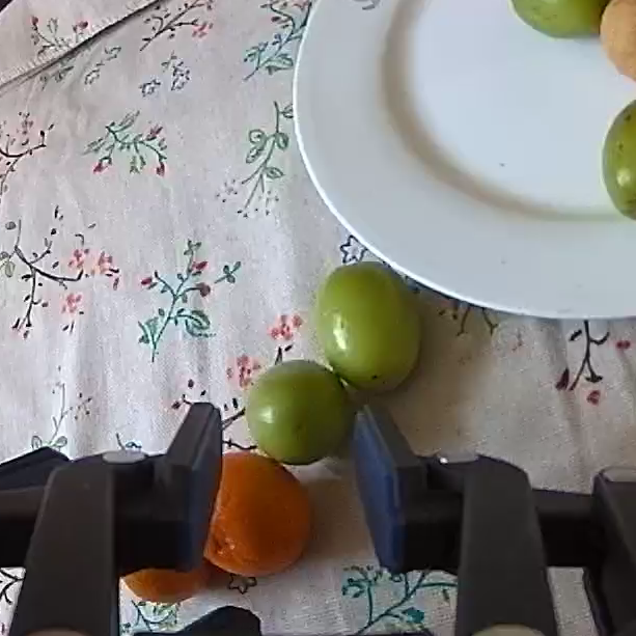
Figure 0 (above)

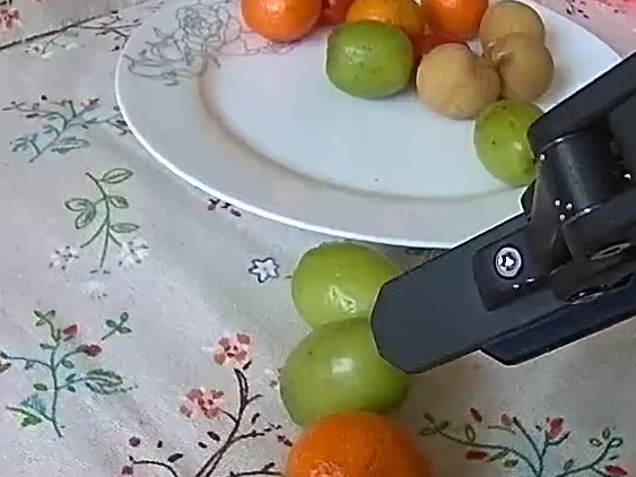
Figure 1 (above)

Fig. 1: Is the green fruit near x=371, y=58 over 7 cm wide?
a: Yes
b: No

b

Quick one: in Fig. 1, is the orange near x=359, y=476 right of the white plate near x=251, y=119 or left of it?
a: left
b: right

b

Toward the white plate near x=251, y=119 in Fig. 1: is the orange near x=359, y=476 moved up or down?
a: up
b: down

a

